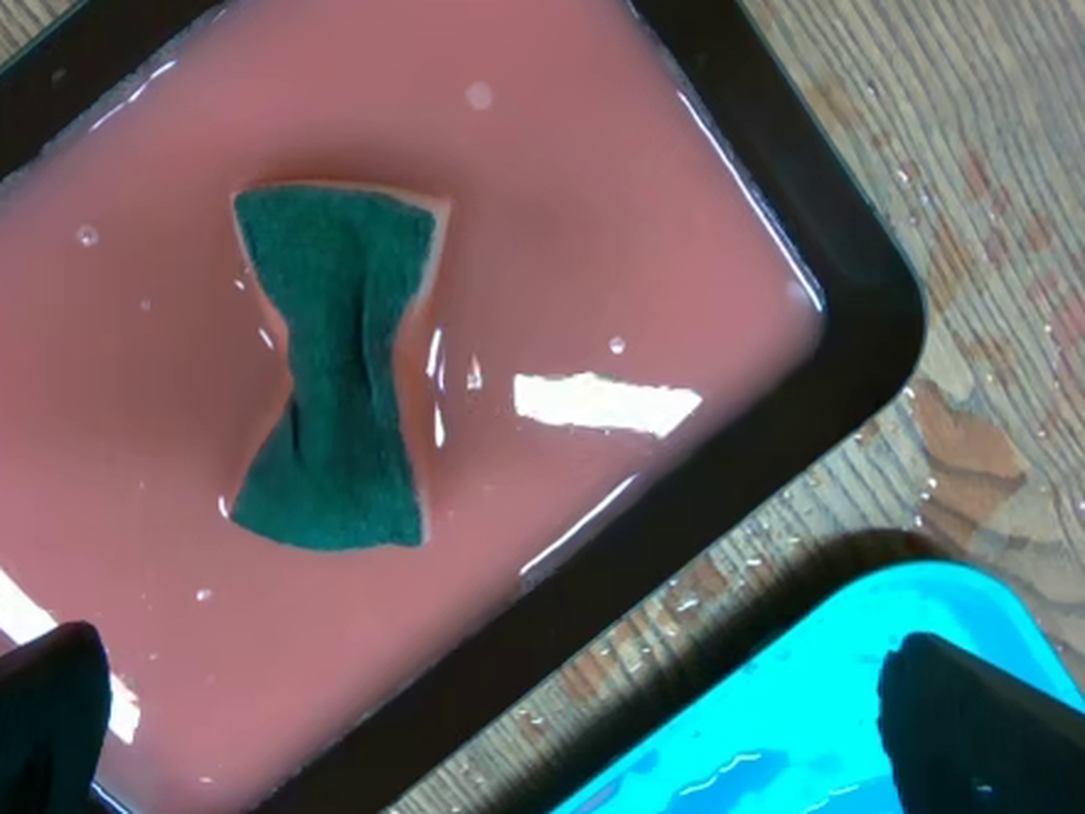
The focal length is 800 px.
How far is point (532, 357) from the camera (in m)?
0.224
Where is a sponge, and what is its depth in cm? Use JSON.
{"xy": [338, 365], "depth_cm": 19.3}
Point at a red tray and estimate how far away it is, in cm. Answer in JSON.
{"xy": [643, 163], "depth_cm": 21.8}
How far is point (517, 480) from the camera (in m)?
0.230
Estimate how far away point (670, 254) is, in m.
0.223
